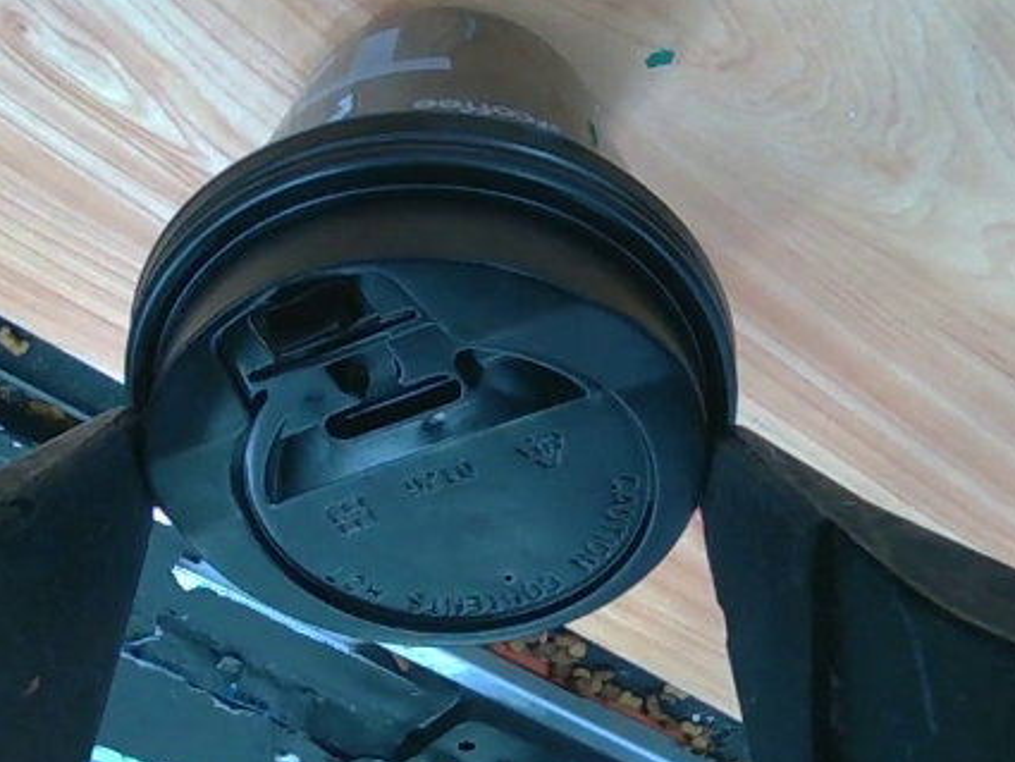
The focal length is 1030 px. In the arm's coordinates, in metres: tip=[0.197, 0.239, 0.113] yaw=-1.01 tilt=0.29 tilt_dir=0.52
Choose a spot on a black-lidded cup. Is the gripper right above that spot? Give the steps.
Black-lidded cup: at (428, 361)
Where the gripper would land: (424, 433)
Offset right in the image ≈ 0.002 m
Offset up in the image ≈ 0.021 m
Image right, in the arm's axes = (cos(yaw), sin(yaw)) = (cos(-1.01), sin(-1.01)) = (0.532, -0.847)
Image up, in the arm's axes = (-sin(yaw), cos(yaw)) = (0.847, 0.532)
Move = offset right · image right + offset up · image up = 0.002 · (0.532, -0.847) + 0.021 · (0.847, 0.532) = (0.019, 0.009) m
New position = tip + move = (0.197, 0.239) + (0.019, 0.009) = (0.216, 0.248) m
Distance to move = √(0.019² + 0.009²) = 0.021 m
Lined up (within 0.02 m)? 0.021 ≥ 0.02, so no
